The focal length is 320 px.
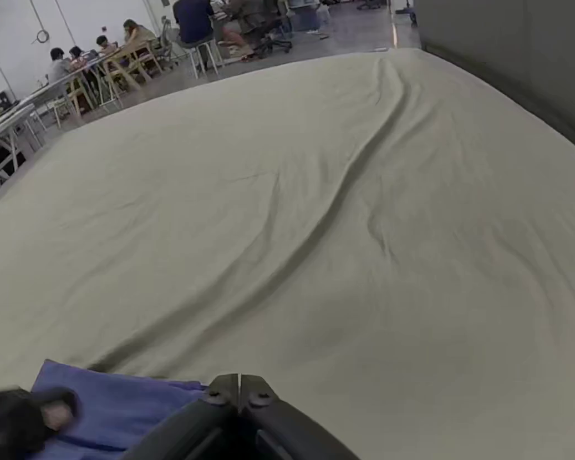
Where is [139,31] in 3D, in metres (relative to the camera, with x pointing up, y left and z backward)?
(3.591, 2.489, -4.475)

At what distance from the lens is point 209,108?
99.2 cm

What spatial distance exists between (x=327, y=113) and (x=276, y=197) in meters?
0.351

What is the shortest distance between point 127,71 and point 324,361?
5.171 m

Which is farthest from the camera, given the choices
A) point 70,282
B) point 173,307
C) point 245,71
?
point 245,71

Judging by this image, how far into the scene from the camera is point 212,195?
0.573m

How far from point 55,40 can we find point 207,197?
8.178 metres

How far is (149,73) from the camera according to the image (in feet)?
15.694

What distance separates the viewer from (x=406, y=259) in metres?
0.382

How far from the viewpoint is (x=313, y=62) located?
4.017 ft

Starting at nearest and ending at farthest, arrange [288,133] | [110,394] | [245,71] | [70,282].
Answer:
[110,394] < [70,282] < [288,133] < [245,71]

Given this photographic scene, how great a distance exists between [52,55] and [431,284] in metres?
5.751

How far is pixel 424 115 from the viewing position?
26.37 inches

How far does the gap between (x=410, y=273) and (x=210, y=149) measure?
0.554 m

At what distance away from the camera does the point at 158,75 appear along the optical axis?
4.870m

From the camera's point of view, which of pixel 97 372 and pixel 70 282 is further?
pixel 70 282

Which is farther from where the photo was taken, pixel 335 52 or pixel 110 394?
pixel 335 52

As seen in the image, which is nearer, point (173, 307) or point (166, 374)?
point (166, 374)

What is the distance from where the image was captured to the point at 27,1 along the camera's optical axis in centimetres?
425.1

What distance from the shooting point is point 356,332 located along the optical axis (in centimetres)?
32.1

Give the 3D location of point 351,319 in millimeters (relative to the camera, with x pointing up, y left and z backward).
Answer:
(-96, -72, -334)

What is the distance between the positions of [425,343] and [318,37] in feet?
17.394

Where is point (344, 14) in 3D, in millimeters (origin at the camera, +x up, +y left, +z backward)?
(4788, -1448, -6007)
